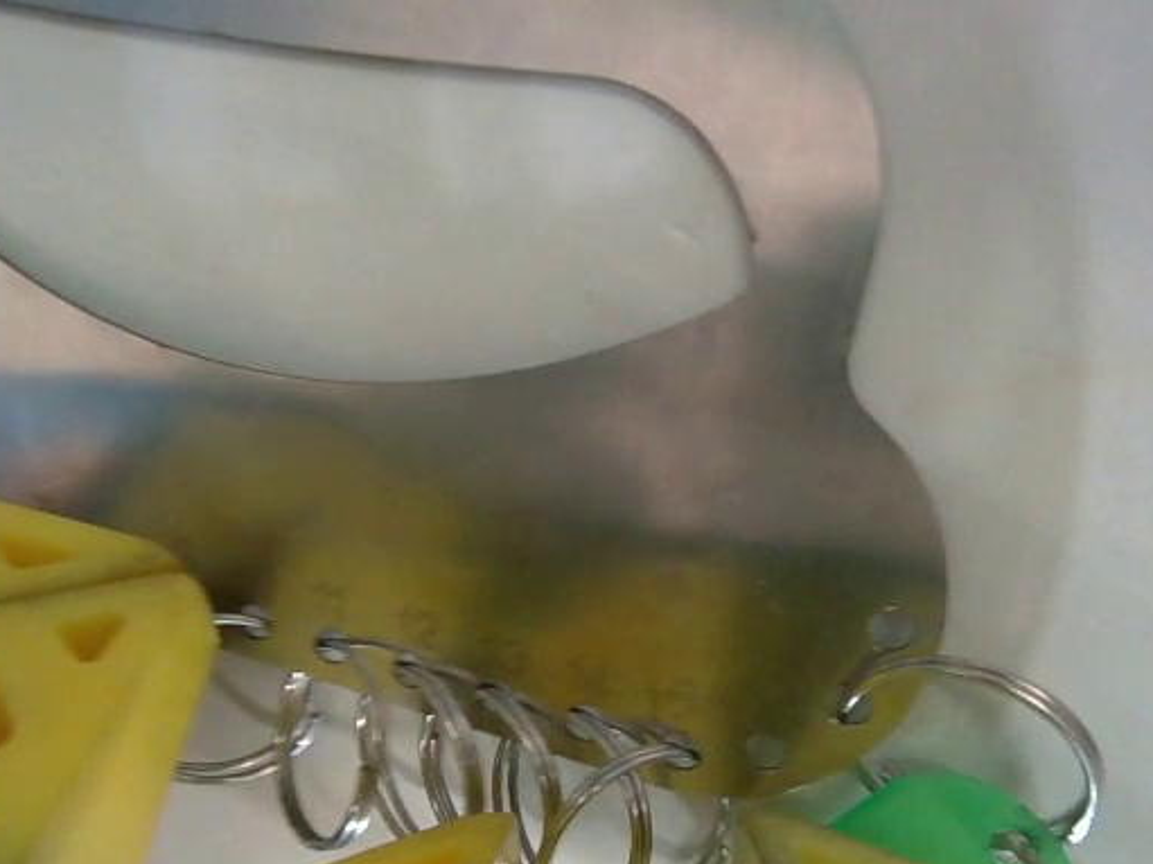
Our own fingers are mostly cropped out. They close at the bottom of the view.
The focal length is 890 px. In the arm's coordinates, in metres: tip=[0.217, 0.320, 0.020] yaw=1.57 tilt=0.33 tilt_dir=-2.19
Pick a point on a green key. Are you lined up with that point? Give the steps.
Green key: at (914, 824)
Where the gripper would land: (641, 831)
Offset right in the picture ≈ 0.028 m
Offset up in the picture ≈ 0.010 m
Picture right, in the arm's axes = (cos(yaw), sin(yaw)) = (cos(1.57), sin(1.57)) = (0.001, 1.000)
Picture up, in the arm's axes = (-sin(yaw), cos(yaw)) = (-1.000, 0.001)
Move = offset right * picture right + offset up * picture up = 0.028 * (0.001, 1.000) + 0.010 * (-1.000, 0.001) = (-0.010, 0.028) m
Goal = tip + move = (0.217, 0.320) + (-0.010, 0.028) = (0.207, 0.348) m
Distance to move = sqrt((-0.010)^2 + 0.028^2) = 0.030 m
Lined up (within 0.02 m)? 0.030 >= 0.02, so no
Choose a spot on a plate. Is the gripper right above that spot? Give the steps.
Plate: at (644, 565)
Where the gripper would land: (641, 831)
Offset right in the picture ≈ -0.001 m
Offset up in the picture ≈ 0.031 m
Picture right, in the arm's axes = (cos(yaw), sin(yaw)) = (cos(1.57), sin(1.57)) = (0.001, 1.000)
Picture up, in the arm's axes = (-sin(yaw), cos(yaw)) = (-1.000, 0.001)
Move = offset right * picture right + offset up * picture up = -0.001 * (0.001, 1.000) + 0.031 * (-1.000, 0.001) = (-0.031, -0.001) m
Goal = tip + move = (0.217, 0.320) + (-0.031, -0.001) = (0.186, 0.319) m
Distance to move = sqrt((-0.031)^2 + (-0.001)^2) = 0.031 m
Lined up (within 0.02 m)? 0.031 >= 0.02, so no
